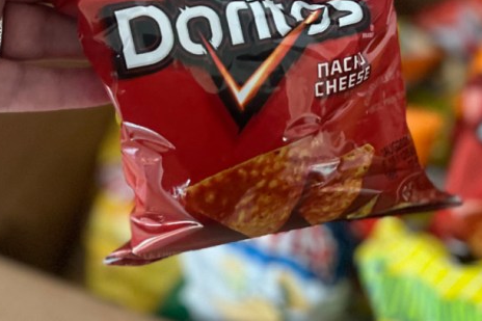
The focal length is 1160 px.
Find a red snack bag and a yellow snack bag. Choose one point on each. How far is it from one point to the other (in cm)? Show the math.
Red snack bag: at (252, 67), depth ≈ 50.2 cm
Yellow snack bag: at (113, 235), depth ≈ 73.9 cm
Gap in the image plane ≈ 13.9 cm
Depth gap = 73.9 - 50.2 = 23.7 cm
Straight-line distance = √(gap in the image plane² + depth gap²) = √(13.9² + 23.7²) = 27.5 cm
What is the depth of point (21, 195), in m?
0.729
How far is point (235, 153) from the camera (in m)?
0.504
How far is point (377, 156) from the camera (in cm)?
52.2
